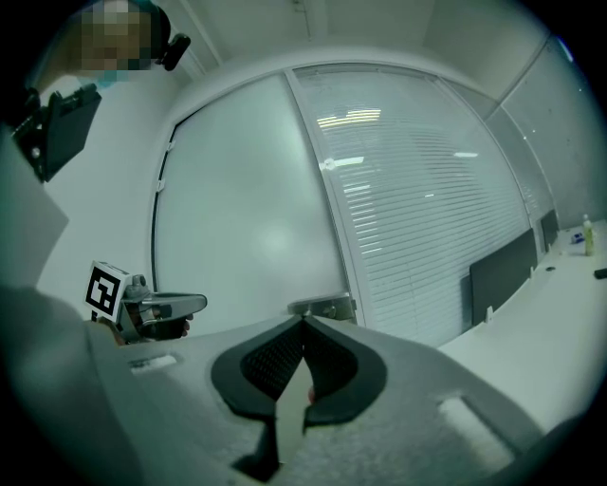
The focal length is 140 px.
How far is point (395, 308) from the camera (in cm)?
37.3
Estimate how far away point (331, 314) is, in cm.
33.3
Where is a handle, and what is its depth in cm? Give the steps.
Pixel: (322, 306)
Opposite edges: (287, 306), (354, 306)
Apparent size = 354 - 287 = 67 px
Real size ≈ 17.2 cm
Distance = focal length × real size / apparent size = 140 × 17.2 / 67 = 35.9 cm
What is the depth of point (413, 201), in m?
0.41
